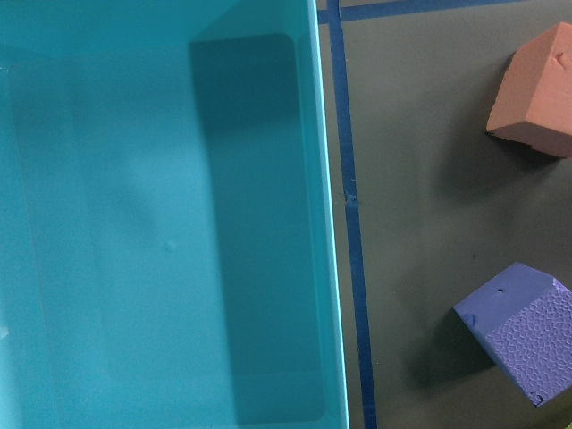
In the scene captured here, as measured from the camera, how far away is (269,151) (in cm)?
31.5

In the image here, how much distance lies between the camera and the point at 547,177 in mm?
308

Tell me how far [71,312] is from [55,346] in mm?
32

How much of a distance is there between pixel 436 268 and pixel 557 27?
17.6cm

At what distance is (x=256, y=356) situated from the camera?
13.10 inches

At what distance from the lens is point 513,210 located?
1.025 feet

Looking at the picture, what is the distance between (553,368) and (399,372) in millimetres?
107

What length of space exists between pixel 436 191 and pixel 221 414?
0.247m

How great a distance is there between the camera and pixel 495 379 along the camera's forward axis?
32.6cm

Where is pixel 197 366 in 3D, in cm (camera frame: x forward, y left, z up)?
(33.6, 7.2, -12.1)

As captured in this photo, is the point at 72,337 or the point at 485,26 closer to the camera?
the point at 485,26

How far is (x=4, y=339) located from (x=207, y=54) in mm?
261

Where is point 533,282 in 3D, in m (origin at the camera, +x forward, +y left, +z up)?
(0.278, -0.166, -0.044)

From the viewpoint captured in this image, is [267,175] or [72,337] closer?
[267,175]

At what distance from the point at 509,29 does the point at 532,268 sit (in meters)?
0.172

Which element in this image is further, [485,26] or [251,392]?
[251,392]

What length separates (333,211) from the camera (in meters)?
0.318

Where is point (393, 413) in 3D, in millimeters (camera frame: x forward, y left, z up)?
(333, -86, -158)

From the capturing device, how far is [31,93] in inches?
12.52

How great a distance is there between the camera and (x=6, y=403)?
0.307 m

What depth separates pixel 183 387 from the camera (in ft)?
1.109
